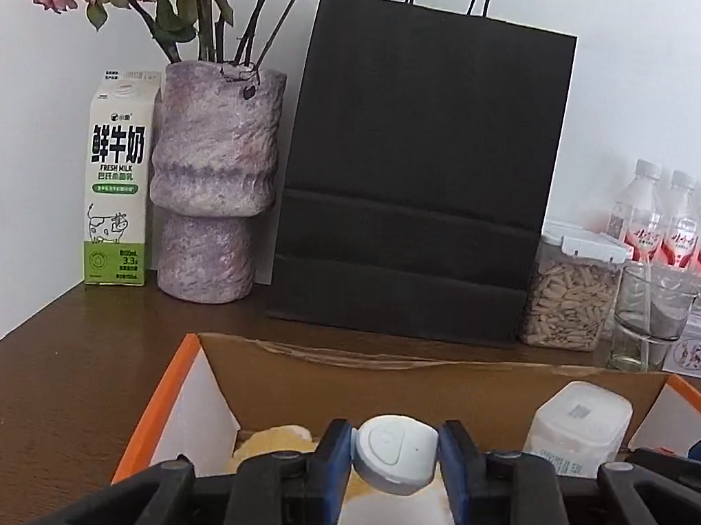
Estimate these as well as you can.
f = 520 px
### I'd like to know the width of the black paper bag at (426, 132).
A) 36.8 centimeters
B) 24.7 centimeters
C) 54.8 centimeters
B) 24.7 centimeters

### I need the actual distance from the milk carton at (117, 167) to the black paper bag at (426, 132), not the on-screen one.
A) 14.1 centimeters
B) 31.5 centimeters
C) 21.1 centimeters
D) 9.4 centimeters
B) 31.5 centimeters

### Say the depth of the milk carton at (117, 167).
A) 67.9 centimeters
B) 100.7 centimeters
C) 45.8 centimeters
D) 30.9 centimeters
C) 45.8 centimeters

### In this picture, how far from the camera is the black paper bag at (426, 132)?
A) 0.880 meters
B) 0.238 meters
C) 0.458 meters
C) 0.458 meters

